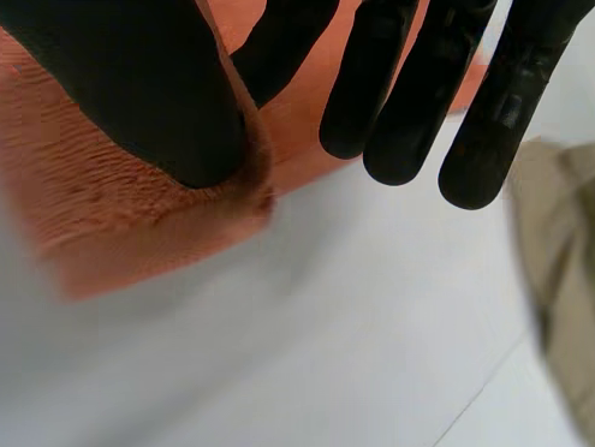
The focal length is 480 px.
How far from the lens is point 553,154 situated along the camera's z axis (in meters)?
0.32

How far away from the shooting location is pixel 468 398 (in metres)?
0.26

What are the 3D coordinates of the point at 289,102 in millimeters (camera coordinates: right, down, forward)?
(-4, -60, 233)

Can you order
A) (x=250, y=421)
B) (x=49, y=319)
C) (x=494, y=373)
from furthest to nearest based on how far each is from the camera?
(x=494, y=373) > (x=250, y=421) > (x=49, y=319)

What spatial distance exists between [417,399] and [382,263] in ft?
0.23

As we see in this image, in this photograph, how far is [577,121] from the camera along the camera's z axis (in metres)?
0.41

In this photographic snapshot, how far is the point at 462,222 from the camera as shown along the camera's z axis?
0.29 metres

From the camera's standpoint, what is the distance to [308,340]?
213 mm

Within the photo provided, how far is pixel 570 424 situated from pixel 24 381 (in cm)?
31.3

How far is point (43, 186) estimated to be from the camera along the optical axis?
16.2cm

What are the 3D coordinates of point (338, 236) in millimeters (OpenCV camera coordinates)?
(20, 6, 234)

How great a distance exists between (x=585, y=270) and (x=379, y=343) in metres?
0.15

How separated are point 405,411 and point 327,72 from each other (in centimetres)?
17.8

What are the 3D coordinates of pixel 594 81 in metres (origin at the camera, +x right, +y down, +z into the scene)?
(0.309, -0.148, 0.465)

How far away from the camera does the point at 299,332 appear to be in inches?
8.31

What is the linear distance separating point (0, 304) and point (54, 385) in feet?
0.10

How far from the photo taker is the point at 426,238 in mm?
268

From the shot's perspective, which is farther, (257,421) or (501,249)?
(501,249)

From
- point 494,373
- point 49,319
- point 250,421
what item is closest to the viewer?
point 49,319

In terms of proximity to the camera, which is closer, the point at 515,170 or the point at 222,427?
the point at 222,427

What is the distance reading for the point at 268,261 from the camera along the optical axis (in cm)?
21.0

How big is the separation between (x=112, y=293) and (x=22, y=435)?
49 millimetres
